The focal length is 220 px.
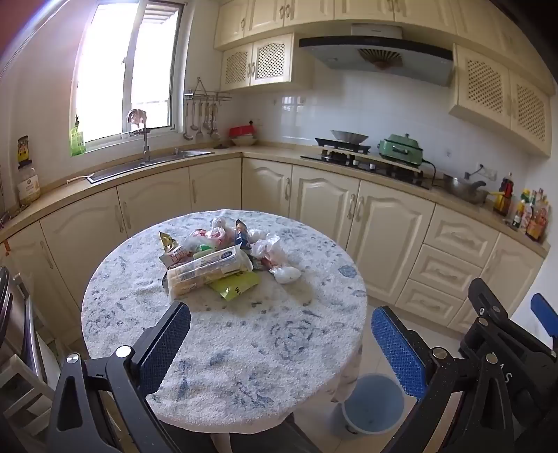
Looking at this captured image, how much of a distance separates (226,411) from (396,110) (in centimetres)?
167.3

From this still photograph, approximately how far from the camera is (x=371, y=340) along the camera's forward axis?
40.84 inches

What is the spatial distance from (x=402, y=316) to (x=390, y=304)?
120 mm

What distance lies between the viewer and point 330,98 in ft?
4.382

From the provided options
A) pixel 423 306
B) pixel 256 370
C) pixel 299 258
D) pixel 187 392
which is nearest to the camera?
pixel 187 392

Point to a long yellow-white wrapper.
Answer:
(206, 272)

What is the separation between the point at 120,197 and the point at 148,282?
2.193 ft

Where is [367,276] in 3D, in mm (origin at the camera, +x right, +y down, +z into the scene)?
(526, 189, 1222)

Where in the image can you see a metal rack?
(14, 314)

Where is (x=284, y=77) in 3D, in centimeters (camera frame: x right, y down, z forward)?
(3.2, -114.7, 118.0)

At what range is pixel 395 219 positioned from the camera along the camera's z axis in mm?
988

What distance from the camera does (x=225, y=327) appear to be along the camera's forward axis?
31.9 centimetres

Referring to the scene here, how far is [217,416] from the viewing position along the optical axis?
184 mm

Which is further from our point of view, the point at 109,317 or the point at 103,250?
the point at 103,250

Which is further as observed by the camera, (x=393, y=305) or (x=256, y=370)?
(x=393, y=305)

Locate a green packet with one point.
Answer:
(235, 286)

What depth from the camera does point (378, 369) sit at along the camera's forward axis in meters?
0.878

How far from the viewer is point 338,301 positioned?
0.388m

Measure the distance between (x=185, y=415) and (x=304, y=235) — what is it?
1.652 ft

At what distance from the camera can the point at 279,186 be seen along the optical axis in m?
1.312

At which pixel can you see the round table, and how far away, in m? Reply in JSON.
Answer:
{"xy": [244, 348], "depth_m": 0.287}
